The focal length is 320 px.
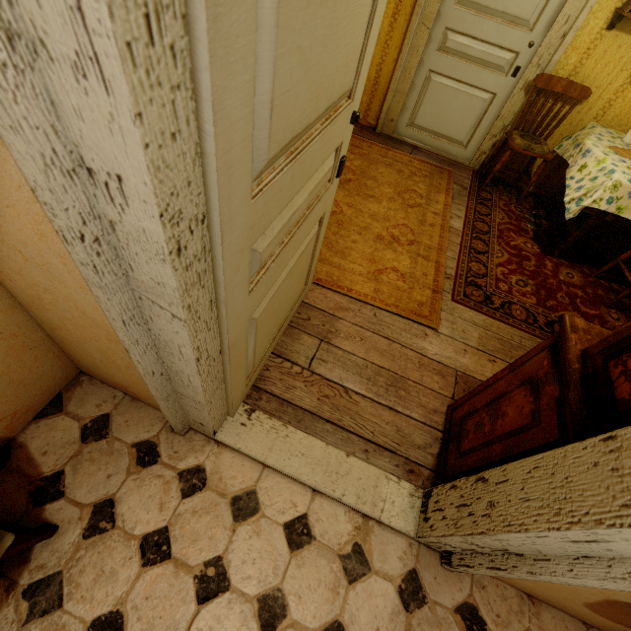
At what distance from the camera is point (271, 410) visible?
1.78 meters

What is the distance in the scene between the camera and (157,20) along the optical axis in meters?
0.38

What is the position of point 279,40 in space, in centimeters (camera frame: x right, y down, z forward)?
(-7, -52, 59)

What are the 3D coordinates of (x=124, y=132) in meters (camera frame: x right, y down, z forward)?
(-0.26, -0.25, 0.43)

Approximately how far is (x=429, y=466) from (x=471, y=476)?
1.61 ft

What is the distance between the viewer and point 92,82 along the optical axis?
1.30 feet

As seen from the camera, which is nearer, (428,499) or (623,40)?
(428,499)

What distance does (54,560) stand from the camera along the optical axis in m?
1.27

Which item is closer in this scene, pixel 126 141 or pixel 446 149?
pixel 126 141

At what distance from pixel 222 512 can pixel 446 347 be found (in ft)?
5.72

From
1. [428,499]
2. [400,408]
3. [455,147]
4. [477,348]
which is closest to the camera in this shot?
[428,499]

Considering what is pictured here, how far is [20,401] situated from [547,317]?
3.55 metres

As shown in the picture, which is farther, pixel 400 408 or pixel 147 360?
pixel 400 408

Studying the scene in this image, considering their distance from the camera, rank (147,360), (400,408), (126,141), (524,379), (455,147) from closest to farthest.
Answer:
1. (126,141)
2. (147,360)
3. (524,379)
4. (400,408)
5. (455,147)

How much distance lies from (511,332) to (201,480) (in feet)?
7.89

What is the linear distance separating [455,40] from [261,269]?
3.95 meters

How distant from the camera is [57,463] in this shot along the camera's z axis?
1455 mm

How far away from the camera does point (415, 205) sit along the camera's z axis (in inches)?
130

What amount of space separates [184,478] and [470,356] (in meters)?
1.97

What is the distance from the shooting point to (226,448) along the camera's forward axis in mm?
1626

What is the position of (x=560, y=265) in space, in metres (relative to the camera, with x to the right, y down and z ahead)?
(2.45, -0.50, 3.16)

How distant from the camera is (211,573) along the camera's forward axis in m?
1.33

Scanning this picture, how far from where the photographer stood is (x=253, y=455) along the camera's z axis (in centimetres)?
160
